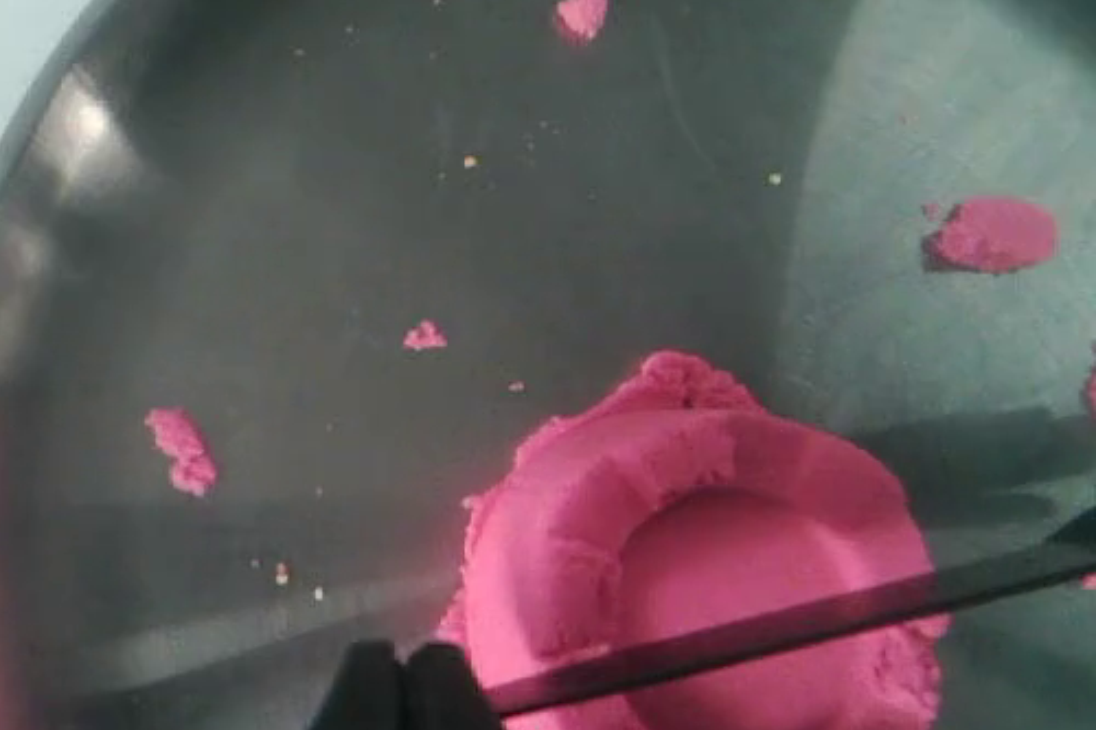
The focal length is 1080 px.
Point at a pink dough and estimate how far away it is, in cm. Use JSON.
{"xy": [991, 233], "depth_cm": 19.1}
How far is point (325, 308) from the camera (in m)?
0.175
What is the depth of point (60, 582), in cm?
16.0
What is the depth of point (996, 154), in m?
0.194
